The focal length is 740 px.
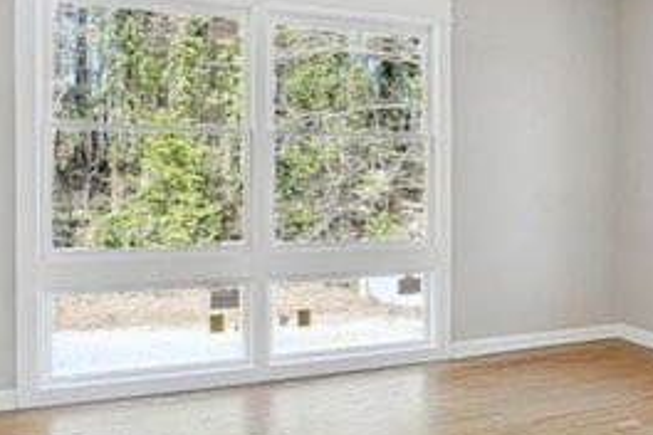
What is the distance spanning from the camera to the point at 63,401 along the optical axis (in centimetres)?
427

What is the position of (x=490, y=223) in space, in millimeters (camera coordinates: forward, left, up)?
(4929, -1125, -41)

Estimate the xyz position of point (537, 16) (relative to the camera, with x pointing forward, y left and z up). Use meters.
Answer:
(4.97, -1.48, 1.41)

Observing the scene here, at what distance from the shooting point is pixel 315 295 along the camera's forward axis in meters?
4.69

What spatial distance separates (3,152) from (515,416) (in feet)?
9.63

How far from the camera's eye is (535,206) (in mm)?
5024

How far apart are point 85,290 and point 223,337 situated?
79 centimetres

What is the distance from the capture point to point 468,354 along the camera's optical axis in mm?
4889

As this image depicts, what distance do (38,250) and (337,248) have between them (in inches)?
63.3

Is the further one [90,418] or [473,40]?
[473,40]

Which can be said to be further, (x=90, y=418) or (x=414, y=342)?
(x=414, y=342)

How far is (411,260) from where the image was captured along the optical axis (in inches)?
189

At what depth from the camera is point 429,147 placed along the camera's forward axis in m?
4.82

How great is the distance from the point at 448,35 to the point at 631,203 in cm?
178

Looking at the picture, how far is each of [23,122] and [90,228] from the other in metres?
0.64

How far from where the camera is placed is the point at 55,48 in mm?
4295

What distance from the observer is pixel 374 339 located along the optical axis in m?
4.80

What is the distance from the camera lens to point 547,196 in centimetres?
505

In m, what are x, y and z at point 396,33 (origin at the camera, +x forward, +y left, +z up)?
(4.77, -0.47, 1.20)

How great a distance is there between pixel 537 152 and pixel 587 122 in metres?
0.47
